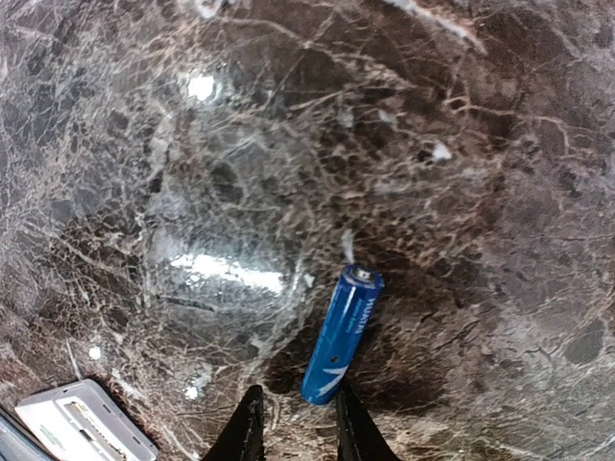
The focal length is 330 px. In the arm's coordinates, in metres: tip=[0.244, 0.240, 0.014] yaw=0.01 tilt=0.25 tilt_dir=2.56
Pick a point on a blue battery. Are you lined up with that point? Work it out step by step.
Blue battery: at (359, 285)
Where the gripper would land: (302, 389)
Error right in the picture ≈ 0.015 m
Error up in the picture ≈ 0.044 m
Picture right, in the arm's axes = (cos(yaw), sin(yaw)) = (cos(0.01), sin(0.01)) = (1.000, 0.010)
Picture up, in the arm's axes = (-sin(yaw), cos(yaw)) = (-0.010, 1.000)
Move = error right × picture right + error up × picture up = 0.015 × (1.000, 0.010) + 0.044 × (-0.010, 1.000) = (0.015, 0.044) m
New position = tip + move = (0.244, 0.240) + (0.015, 0.044) = (0.259, 0.284) m
Length of the move = √(0.015² + 0.044²) = 0.046 m
Lined up (within 0.02 m)? 0.046 ≥ 0.02, so no
